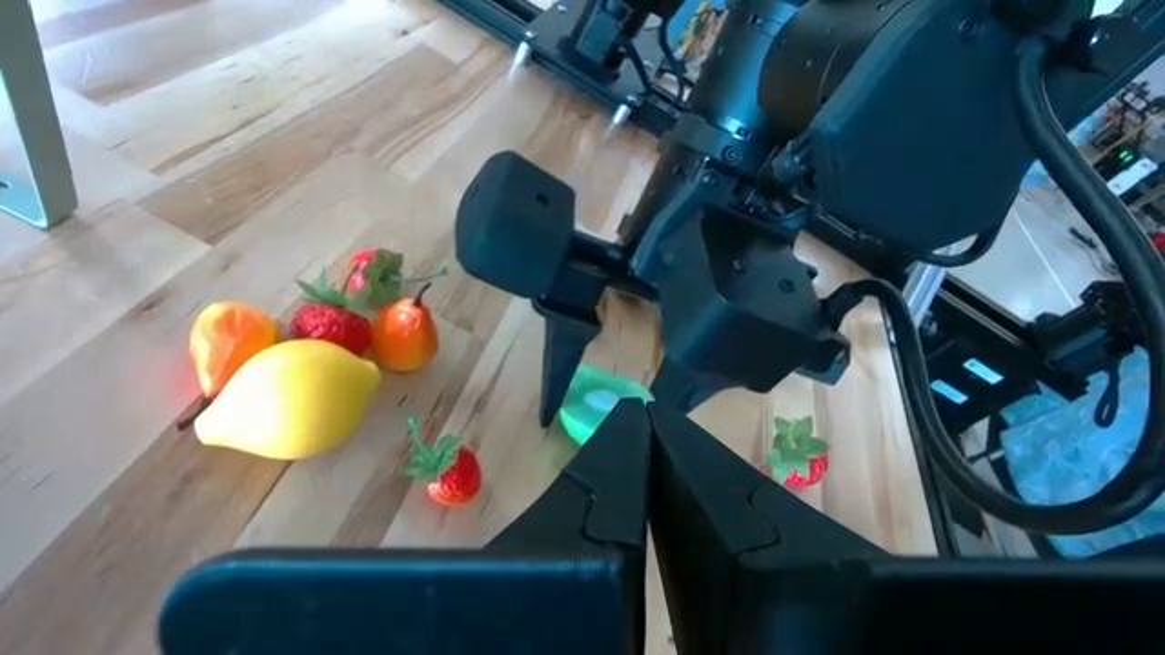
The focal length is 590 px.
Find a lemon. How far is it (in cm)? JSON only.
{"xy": [284, 412], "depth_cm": 20.2}
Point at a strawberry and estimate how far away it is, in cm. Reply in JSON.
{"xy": [443, 464], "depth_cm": 23.7}
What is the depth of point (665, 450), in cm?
8.4
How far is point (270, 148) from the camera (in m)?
0.323
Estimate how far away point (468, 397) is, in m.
0.282
